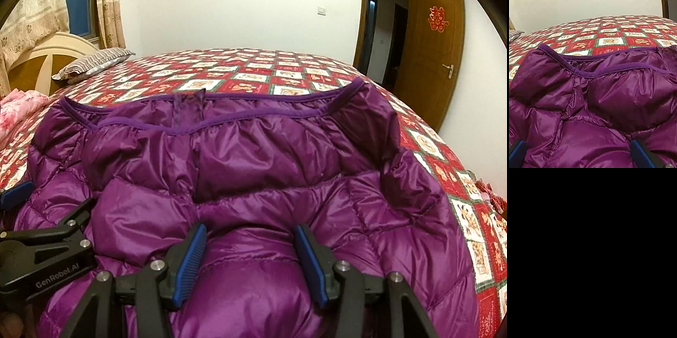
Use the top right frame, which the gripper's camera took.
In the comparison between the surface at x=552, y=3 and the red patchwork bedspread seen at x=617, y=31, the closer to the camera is the red patchwork bedspread seen at x=617, y=31.
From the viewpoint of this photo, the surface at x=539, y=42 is 56.8 cm away.
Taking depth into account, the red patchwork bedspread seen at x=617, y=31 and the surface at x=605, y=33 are 5.1 cm apart.
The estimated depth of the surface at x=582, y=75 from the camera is 13.0 cm.
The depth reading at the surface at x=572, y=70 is 12.8 cm.
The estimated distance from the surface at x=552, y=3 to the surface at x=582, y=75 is 198.5 cm.
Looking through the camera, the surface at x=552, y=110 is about 10.7 cm away.
